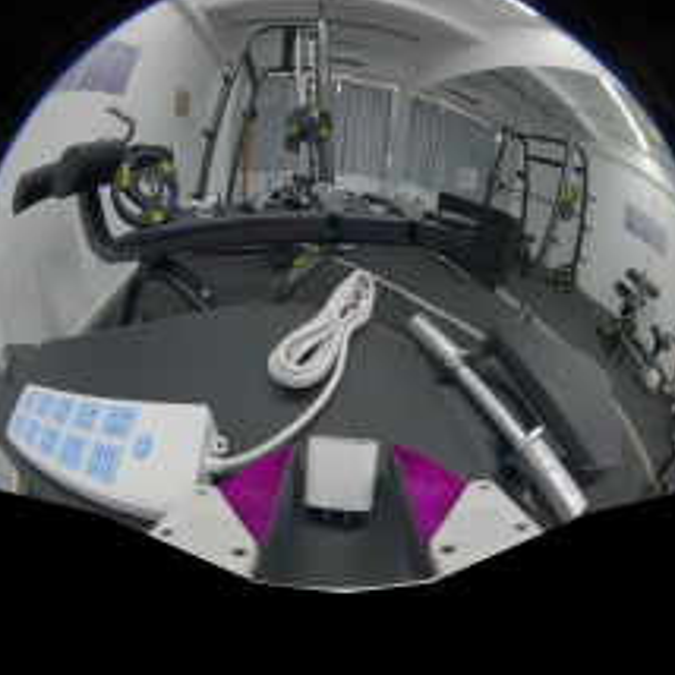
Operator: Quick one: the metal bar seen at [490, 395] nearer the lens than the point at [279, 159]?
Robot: Yes.
